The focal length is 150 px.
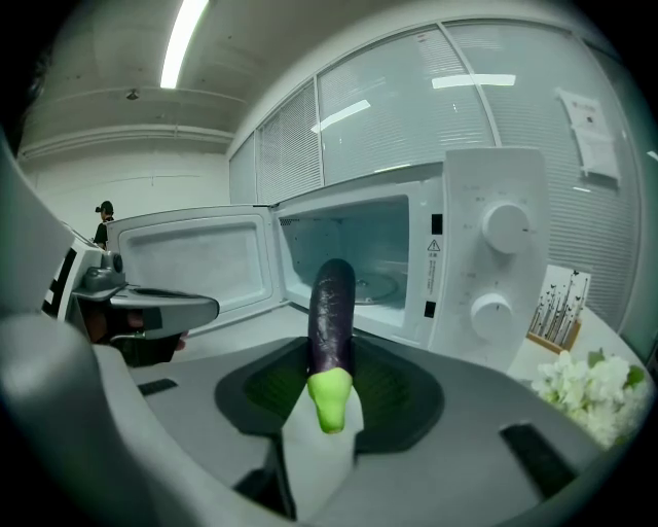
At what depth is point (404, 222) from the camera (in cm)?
42.2

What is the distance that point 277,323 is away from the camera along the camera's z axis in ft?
1.025

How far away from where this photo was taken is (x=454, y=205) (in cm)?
11.0

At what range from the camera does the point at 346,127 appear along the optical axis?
2.800ft

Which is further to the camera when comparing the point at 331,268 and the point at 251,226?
the point at 251,226

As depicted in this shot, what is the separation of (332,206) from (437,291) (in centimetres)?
19.1

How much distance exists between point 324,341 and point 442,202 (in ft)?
0.581

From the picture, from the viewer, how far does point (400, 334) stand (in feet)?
0.654

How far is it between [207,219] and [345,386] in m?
0.336

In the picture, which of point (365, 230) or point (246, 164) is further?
point (246, 164)

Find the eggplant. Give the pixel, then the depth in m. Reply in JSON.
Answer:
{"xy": [333, 309], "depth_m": 0.118}

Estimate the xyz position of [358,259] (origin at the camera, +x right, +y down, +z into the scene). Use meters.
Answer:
(0.100, -0.006, 0.536)

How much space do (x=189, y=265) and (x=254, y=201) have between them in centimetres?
186.2

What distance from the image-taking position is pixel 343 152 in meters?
0.916

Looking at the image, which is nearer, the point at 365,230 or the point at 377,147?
the point at 365,230

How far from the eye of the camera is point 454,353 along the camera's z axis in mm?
125

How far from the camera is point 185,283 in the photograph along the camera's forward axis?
23.6 centimetres

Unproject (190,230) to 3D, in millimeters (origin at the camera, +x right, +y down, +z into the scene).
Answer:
(-261, -59, 232)
